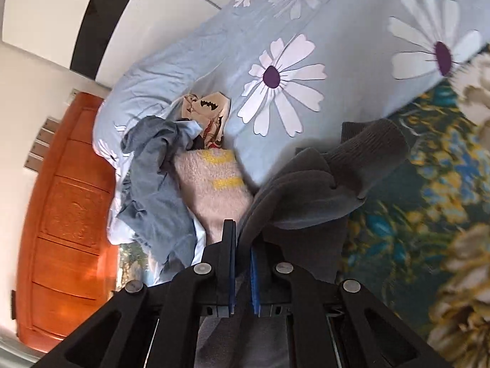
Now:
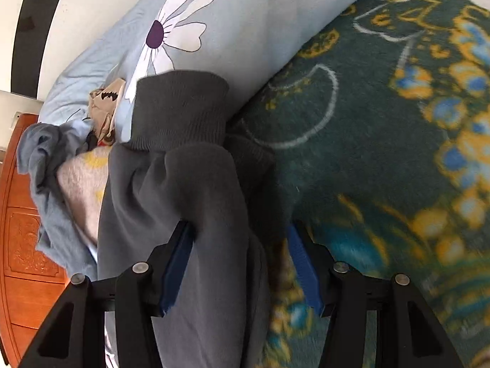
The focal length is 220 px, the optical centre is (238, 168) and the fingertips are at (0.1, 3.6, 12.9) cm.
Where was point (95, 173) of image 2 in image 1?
[212, 167]
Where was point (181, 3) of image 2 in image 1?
[296, 61]
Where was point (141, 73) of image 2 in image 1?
[261, 103]
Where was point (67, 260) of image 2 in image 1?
[168, 228]
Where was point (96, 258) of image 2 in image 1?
[198, 230]
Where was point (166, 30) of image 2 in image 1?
[283, 78]
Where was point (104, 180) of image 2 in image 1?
[225, 174]
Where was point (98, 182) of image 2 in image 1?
[215, 174]
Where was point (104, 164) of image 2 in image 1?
[222, 162]
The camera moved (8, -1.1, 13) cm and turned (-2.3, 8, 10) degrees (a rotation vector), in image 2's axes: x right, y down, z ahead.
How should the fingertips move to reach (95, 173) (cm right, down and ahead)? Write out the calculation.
Match in image 1: (212, 167)
Lens distortion: too large to triangulate
Depth by eye: about 22.8 cm
Right of the camera: about -17.6 cm
Down from the camera: about 0.6 cm
From the fingertips = (right, down, depth) - fingertips = (-17.6, 0.6, 22.8) - (0.1, 3.6, 12.9) = (-17.7, -3.0, 9.9) cm
If I closed now, would that point be between the fingertips? no
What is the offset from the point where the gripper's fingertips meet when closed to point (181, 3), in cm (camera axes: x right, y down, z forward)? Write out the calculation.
Match in image 1: (296, 61)
Lens distortion: too large to triangulate
Depth by eye: about 16.2 cm
Right of the camera: about -5.5 cm
Down from the camera: about -16.0 cm
From the fingertips = (right, down, depth) - fingertips = (-5.5, -16.0, 16.2) - (0.1, 3.6, 12.9) = (-5.6, -19.6, 3.3) cm
If I closed now, would that point be between the fingertips? no
